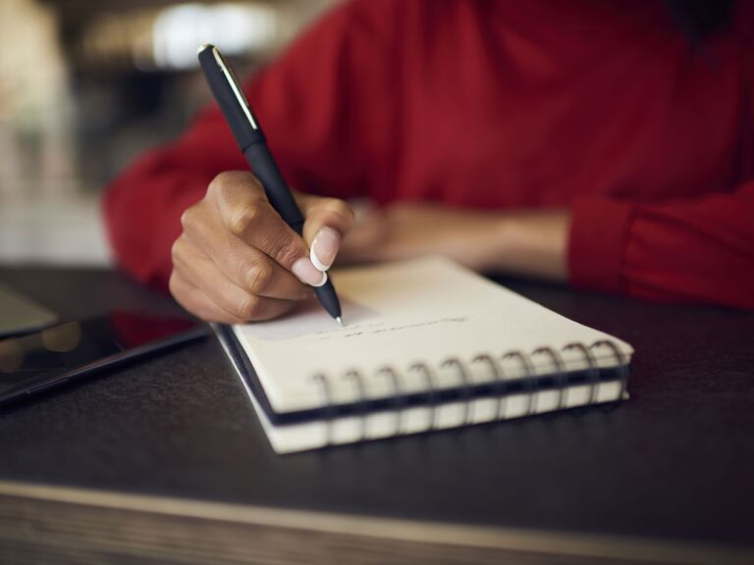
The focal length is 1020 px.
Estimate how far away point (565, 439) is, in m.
0.36
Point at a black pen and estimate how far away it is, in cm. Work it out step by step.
Position in the image: (258, 152)
Edges: (203, 46), (341, 323)
Apparent span = sqrt((341 - 203)^2 + (323 - 46)^2) = 309 px
Physical span: about 13.8 cm
Distance = focal length * physical span / apparent span = 1020 * 13.8 / 309 = 45.6 cm
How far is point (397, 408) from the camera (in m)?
0.36
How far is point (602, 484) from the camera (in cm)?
33.4
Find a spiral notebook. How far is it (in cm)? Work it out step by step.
Position in the image: (416, 357)
Edges: (237, 369), (631, 348)
Apparent span = sqrt((631 - 237)^2 + (369 - 348)^2) = 395 px
Physical span: about 14.7 cm
Distance = focal length * physical span / apparent span = 1020 * 14.7 / 395 = 38.0 cm
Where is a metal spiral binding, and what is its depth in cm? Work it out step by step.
Position in the image: (468, 384)
Edges: (324, 407), (624, 363)
Apparent span = sqrt((624 - 324)^2 + (407 - 363)^2) = 303 px
Physical span: about 10.9 cm
Distance = focal length * physical span / apparent span = 1020 * 10.9 / 303 = 36.7 cm
